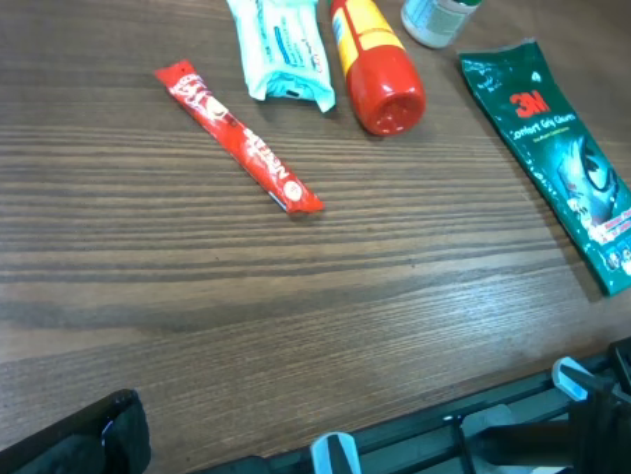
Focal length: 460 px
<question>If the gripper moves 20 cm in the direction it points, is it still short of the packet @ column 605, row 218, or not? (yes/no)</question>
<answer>yes</answer>
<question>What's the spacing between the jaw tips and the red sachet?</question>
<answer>about 27.4 cm</answer>
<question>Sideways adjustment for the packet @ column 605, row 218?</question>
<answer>right by 24.3 cm</answer>
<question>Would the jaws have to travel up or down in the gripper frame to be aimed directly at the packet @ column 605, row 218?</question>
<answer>down</answer>
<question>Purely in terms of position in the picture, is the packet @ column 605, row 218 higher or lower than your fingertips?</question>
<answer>higher</answer>
